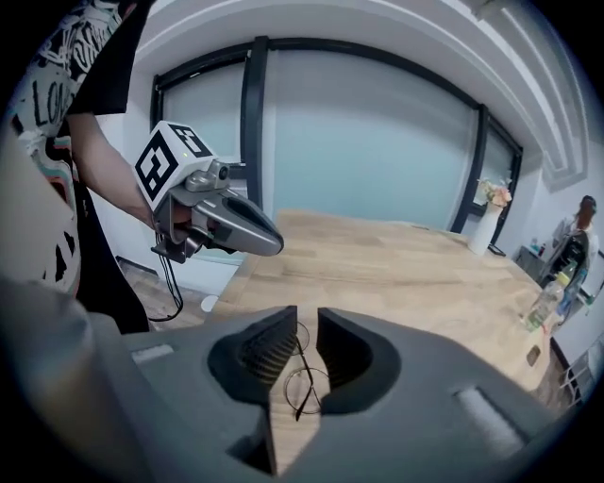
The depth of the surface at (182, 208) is 122 millimetres.
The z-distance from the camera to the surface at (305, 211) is 668 millimetres.
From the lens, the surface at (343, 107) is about 678 millimetres away.
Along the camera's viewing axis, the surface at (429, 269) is 323 millimetres out.
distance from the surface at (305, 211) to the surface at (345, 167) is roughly 469 millimetres
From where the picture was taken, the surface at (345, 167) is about 860 millimetres away.
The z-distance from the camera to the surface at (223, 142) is 799 millimetres.
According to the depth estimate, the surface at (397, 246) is 427 millimetres from the camera.
